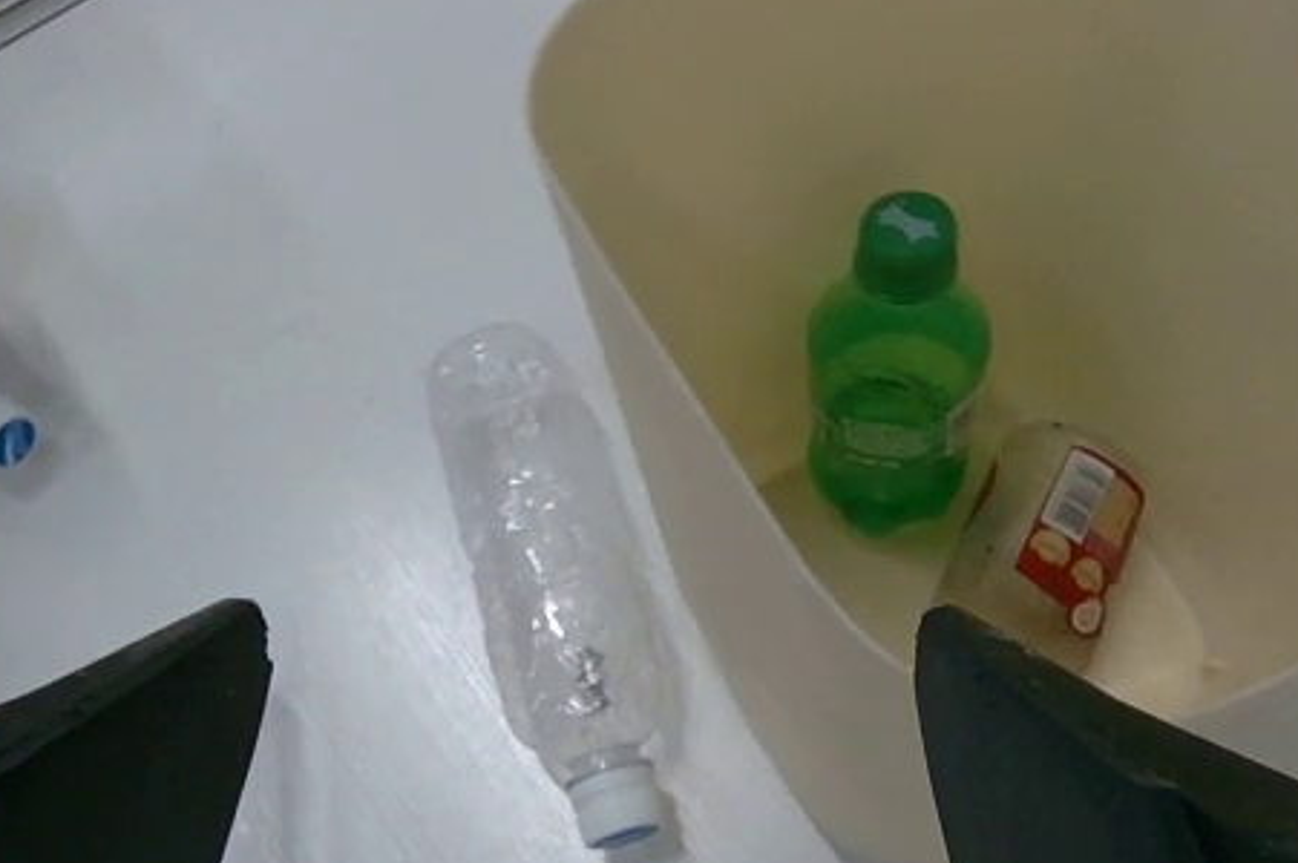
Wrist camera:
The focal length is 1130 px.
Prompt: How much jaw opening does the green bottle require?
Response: 0.057 m

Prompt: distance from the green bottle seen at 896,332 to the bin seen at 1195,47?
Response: 0.112 m

